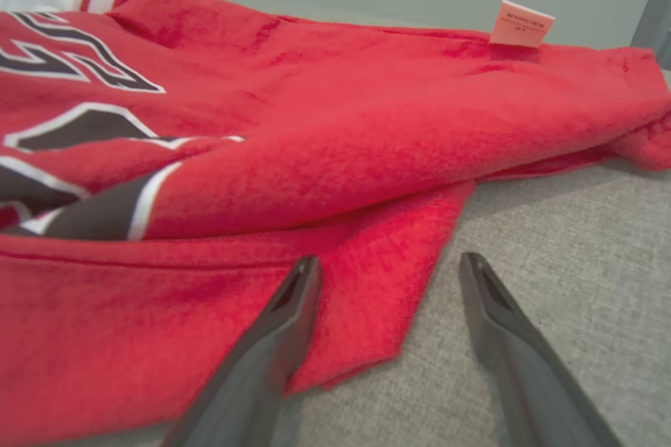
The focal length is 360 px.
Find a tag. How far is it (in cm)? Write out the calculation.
Location: (523, 24)
Edge pixels: (496, 21), (543, 36)
Size in pixels = sqrt((543 - 496)^2 + (36 - 21)^2) = 49 px
True size ≈ 2.5 cm
Depth = focal length * true size / size in pixels = 360 * 2.5 / 49 = 18.4 cm
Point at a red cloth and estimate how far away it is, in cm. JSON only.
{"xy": [76, 330], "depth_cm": 7.8}
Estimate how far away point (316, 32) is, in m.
0.20
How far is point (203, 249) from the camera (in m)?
0.09
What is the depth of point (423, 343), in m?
0.10
